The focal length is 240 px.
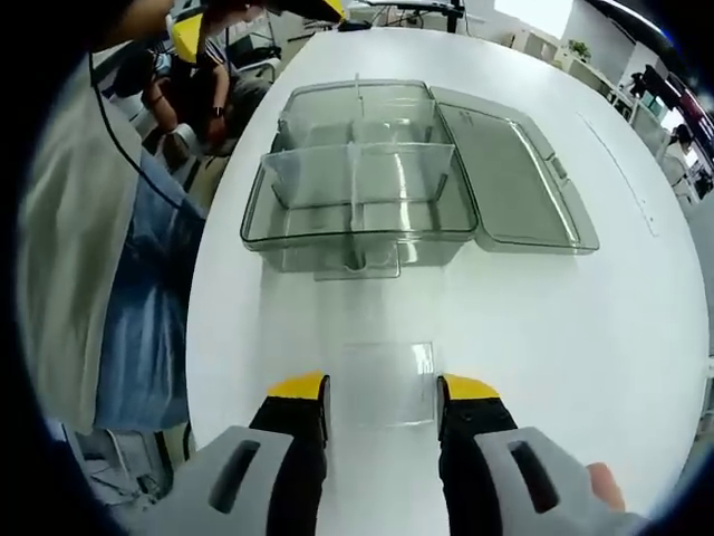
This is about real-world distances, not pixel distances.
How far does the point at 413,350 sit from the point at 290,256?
0.085 m

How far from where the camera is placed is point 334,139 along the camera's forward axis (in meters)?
0.189

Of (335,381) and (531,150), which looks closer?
(335,381)

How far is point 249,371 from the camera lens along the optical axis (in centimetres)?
12.3

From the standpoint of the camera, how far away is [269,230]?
131 mm

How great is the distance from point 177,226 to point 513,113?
0.437m

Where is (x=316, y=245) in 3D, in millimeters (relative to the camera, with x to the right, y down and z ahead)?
(-27, -12, 104)

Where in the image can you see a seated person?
[206,84]

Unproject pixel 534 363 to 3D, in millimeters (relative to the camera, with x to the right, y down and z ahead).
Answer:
(105, 60, 120)

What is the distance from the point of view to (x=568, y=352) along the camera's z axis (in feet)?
0.395

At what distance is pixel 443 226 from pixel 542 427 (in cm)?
16.0

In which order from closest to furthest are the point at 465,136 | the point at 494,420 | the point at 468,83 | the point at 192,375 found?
1. the point at 494,420
2. the point at 192,375
3. the point at 465,136
4. the point at 468,83

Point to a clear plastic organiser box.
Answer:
(335, 237)

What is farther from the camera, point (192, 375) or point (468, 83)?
point (468, 83)

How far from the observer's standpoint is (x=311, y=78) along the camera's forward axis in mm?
250

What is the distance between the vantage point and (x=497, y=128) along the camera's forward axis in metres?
0.174

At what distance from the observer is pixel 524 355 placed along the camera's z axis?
123 millimetres

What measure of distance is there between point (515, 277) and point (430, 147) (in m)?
0.102

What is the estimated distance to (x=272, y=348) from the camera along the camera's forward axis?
128 mm

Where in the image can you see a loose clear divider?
(379, 380)
